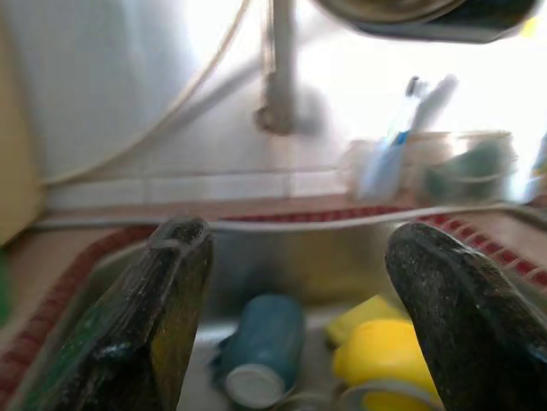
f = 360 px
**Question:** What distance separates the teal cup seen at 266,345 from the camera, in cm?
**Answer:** It's about 35.5 cm away.

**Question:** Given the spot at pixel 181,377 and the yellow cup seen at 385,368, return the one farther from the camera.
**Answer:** It would be the yellow cup seen at 385,368.

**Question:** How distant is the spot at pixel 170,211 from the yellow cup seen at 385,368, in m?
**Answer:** Somewhere around 0.296 m.

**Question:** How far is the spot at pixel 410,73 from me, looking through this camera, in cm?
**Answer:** The spot at pixel 410,73 sits about 46.8 cm away.

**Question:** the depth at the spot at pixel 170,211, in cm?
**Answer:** Around 44.4 cm.

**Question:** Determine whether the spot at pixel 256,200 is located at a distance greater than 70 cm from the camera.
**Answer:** No.

